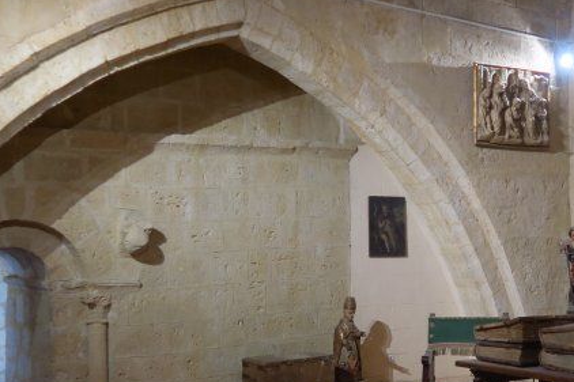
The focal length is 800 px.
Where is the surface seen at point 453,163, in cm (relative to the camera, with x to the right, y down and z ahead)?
(143, -23, 682)

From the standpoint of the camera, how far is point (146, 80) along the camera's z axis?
6.46m

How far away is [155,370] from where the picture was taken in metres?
6.34

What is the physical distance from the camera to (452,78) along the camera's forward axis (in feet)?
22.6

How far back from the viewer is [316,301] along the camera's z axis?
714 cm

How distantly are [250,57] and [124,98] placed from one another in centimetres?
109

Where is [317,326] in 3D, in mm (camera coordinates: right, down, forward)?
(276, 1220, 7130)

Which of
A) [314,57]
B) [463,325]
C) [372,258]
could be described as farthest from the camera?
[372,258]

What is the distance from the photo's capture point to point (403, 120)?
21.9 ft

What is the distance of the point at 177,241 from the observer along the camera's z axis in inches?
256

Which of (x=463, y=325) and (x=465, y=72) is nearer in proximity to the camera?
(x=463, y=325)

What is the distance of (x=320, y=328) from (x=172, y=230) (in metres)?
1.65

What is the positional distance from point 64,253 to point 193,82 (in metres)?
1.73

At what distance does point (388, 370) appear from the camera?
7336mm

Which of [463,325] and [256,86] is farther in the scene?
[256,86]

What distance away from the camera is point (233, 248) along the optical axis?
22.2 ft

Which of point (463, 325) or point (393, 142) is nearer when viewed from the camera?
point (463, 325)

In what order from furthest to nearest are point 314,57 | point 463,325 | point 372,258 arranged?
point 372,258 → point 314,57 → point 463,325

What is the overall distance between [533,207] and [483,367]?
400 cm

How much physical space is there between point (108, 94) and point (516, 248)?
368 cm

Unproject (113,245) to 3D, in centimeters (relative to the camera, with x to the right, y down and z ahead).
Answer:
(-131, 42, 622)

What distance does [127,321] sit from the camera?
627 cm

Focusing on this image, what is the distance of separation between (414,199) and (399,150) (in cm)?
54
